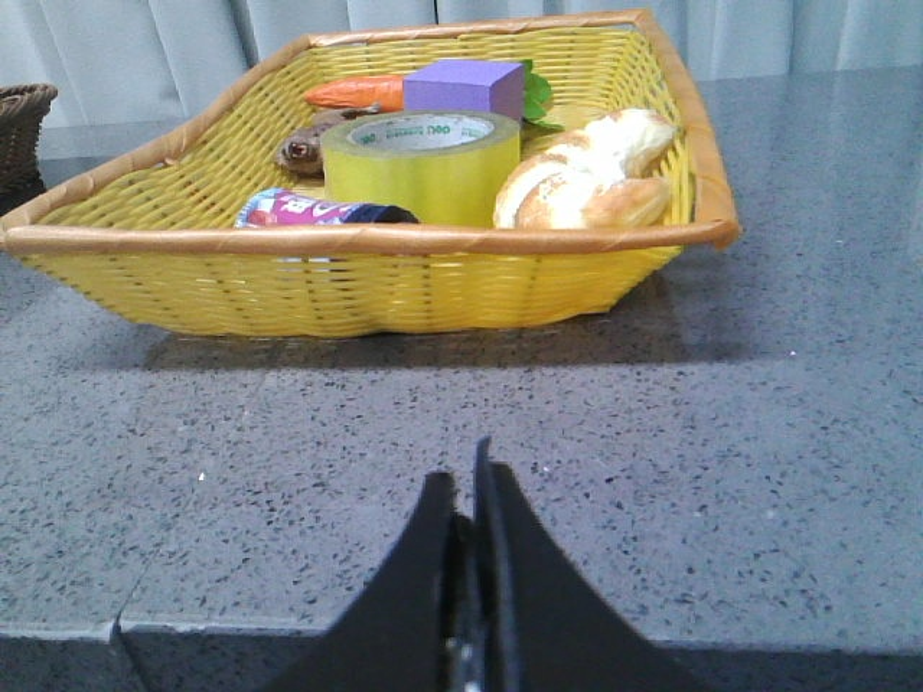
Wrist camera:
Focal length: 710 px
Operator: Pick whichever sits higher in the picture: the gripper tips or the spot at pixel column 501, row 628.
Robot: The gripper tips are higher in the picture.
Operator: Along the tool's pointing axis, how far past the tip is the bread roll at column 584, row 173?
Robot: Close to 21.0 cm.
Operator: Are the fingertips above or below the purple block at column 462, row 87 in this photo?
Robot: The fingertips appear below the purple block at column 462, row 87 in the photo.
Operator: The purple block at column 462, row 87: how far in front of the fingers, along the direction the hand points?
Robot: 36.0 cm forward.
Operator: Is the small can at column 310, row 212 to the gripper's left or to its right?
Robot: Going by the photo, left.
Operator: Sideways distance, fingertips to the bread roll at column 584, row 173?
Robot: From here, 5.0 cm right.
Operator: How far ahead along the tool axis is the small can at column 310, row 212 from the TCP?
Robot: Estimated 20.8 cm.
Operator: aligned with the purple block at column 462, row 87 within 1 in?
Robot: no
